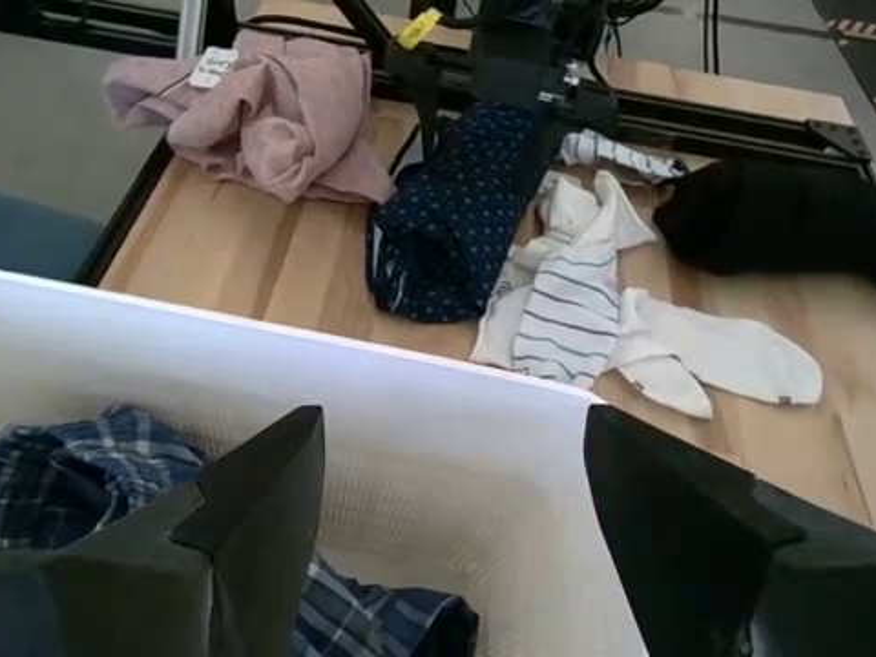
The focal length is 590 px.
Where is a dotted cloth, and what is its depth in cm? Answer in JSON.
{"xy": [438, 238], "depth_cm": 48.2}
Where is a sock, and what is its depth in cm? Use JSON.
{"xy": [736, 354], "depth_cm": 50.0}
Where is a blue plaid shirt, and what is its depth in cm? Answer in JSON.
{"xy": [70, 475], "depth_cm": 27.1}
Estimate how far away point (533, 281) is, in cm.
51.0
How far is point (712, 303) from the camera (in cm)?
54.0
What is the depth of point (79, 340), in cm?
23.9
